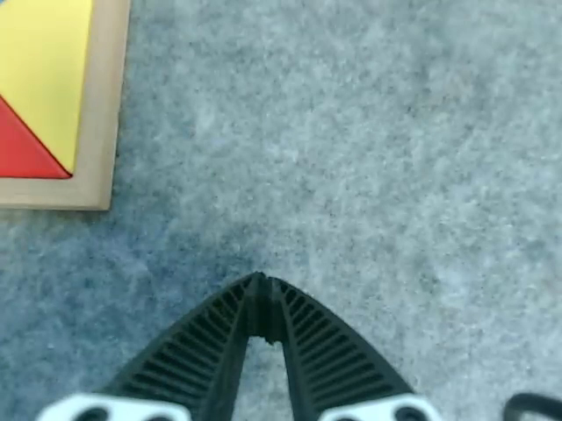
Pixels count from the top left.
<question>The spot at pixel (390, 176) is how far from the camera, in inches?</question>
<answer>Roughly 5.6 in.</answer>
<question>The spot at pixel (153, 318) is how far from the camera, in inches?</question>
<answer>Roughly 5.3 in.</answer>
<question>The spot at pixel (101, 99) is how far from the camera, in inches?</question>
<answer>Roughly 5.5 in.</answer>
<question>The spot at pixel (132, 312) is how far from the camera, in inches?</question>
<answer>Roughly 5.3 in.</answer>
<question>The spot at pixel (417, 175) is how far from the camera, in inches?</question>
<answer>Roughly 5.6 in.</answer>
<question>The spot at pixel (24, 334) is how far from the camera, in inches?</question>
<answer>Roughly 5.3 in.</answer>
